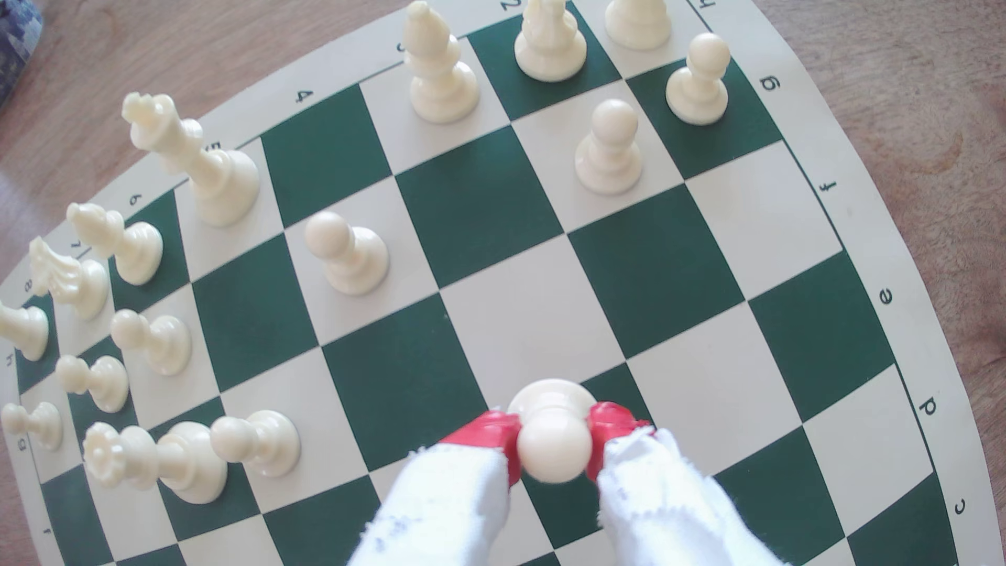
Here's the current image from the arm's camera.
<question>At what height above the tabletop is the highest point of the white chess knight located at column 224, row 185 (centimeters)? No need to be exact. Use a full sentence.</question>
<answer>Measured up from the tabletop, the highest point of the white chess knight located at column 224, row 185 is at 6 cm.</answer>
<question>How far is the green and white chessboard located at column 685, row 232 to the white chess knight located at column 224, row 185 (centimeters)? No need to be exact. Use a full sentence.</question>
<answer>Between the green and white chessboard located at column 685, row 232 and the white chess knight located at column 224, row 185, the distance is 14 cm.</answer>
